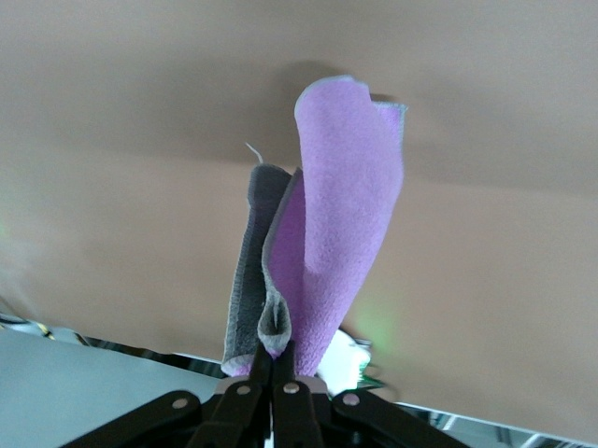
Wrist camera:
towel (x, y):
(336, 234)
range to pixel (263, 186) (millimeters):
215
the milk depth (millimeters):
Not in the image.
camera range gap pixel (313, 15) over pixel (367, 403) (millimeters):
225
